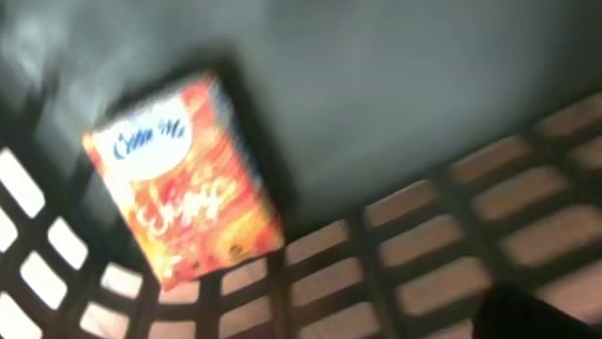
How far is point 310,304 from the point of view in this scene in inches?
7.77

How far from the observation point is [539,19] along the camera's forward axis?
211 mm

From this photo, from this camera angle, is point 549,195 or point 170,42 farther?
point 170,42

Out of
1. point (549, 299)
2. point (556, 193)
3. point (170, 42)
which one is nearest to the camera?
point (549, 299)

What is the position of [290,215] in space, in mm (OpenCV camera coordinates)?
(-6, 19, 236)

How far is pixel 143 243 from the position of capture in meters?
0.211

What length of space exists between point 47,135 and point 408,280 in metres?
0.154

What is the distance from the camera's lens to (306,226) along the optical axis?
23.4 cm

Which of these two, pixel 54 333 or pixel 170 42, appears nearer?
pixel 54 333

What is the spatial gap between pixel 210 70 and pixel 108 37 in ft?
0.142

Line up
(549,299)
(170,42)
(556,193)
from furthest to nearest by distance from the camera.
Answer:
(170,42), (556,193), (549,299)

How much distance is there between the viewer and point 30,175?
8.27 inches

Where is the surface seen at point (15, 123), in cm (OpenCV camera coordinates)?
(-11.8, -1.9, 21.0)

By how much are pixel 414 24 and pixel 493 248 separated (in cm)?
8.7

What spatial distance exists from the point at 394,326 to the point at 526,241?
0.048 m

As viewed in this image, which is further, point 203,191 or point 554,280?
point 203,191

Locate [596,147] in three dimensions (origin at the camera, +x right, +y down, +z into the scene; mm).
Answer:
(97, -8, 194)

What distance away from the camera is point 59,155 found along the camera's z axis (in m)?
0.221

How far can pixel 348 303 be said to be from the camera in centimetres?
19.0

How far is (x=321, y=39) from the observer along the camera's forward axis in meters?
0.212

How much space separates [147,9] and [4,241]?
10.3 cm

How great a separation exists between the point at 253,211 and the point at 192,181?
0.087 ft

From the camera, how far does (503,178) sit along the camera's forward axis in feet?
0.667
